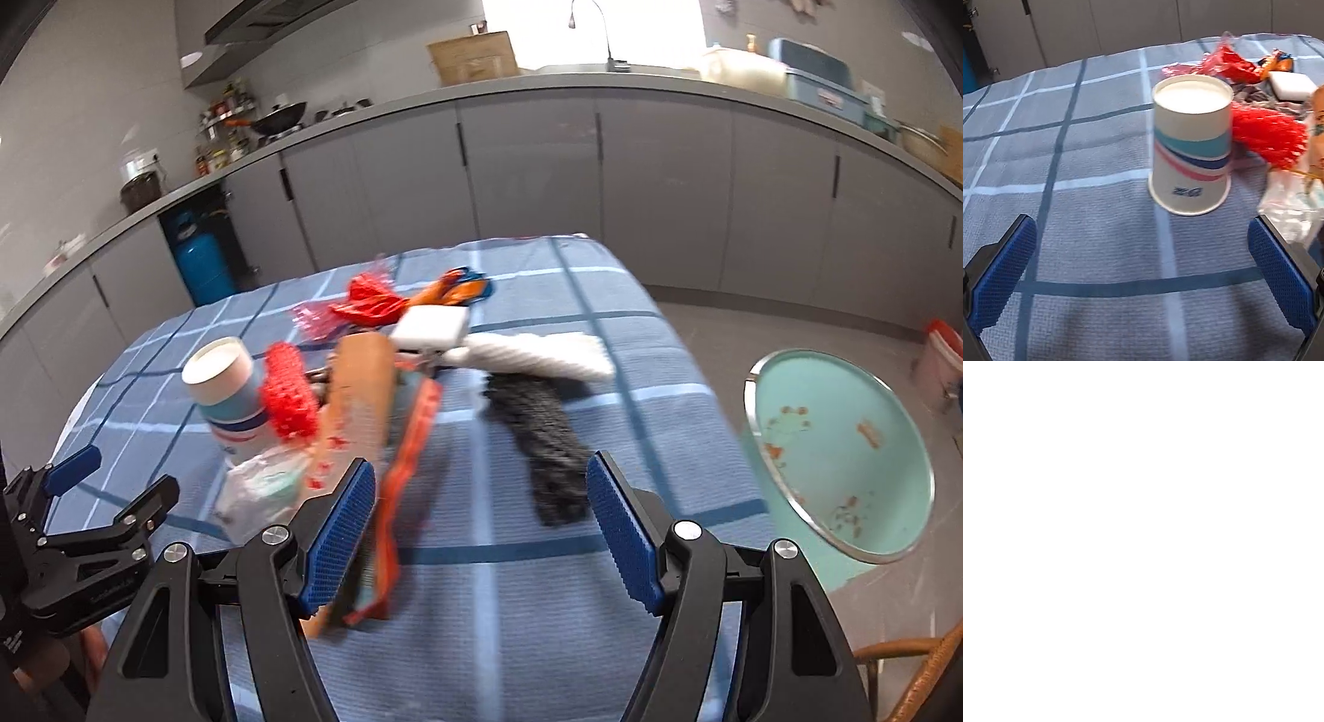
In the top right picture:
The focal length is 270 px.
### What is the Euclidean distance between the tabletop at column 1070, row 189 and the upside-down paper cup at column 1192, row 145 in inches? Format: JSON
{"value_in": 5.1}

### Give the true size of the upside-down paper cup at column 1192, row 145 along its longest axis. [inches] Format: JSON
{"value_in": 4.1}

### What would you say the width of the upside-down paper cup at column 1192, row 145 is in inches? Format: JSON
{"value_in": 2.1}

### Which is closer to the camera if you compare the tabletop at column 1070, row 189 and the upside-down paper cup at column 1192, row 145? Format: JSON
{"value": "upside-down paper cup"}

